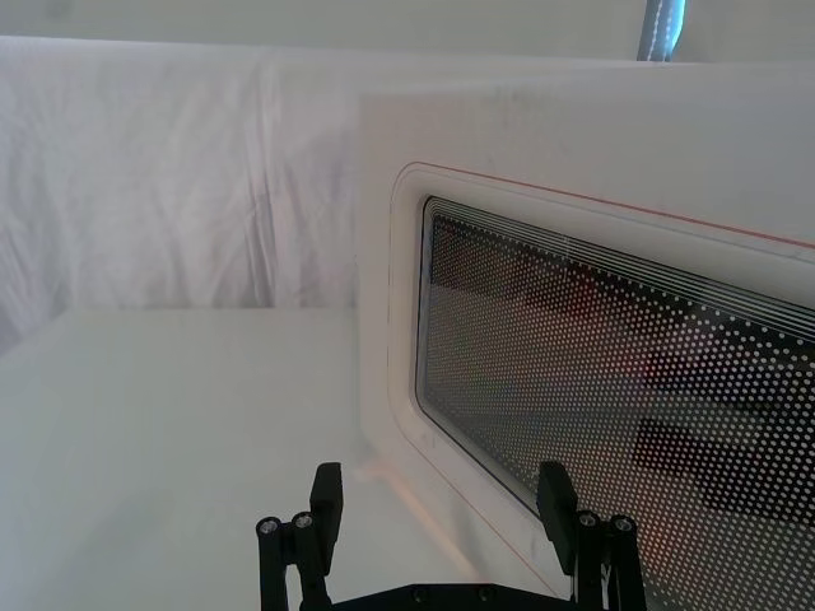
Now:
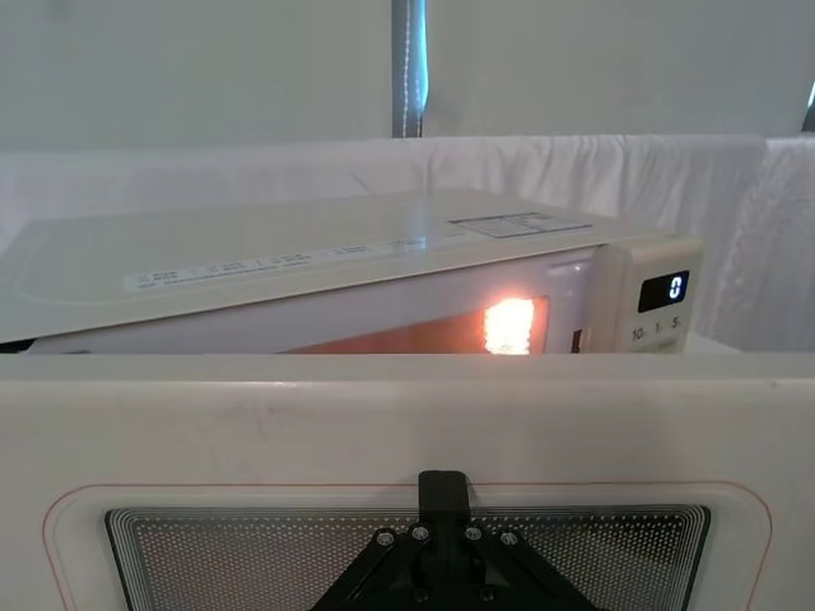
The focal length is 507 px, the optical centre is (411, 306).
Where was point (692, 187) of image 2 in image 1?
out of view
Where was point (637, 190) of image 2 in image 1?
out of view
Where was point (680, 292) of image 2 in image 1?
out of view
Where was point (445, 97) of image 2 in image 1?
[697, 40]
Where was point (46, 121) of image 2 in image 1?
[349, 46]
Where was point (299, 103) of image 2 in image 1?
[550, 40]
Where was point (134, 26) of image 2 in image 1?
out of view
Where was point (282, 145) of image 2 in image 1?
[541, 58]
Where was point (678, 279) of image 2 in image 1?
out of view
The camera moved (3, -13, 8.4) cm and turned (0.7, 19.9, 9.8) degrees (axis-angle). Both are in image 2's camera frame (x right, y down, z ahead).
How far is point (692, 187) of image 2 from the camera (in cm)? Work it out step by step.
In image 1: out of view, so can't triangulate
Estimated depth ≈ 88.2 cm
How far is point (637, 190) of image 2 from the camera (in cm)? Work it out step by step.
In image 1: out of view, so can't triangulate
Estimated depth ≈ 81.8 cm
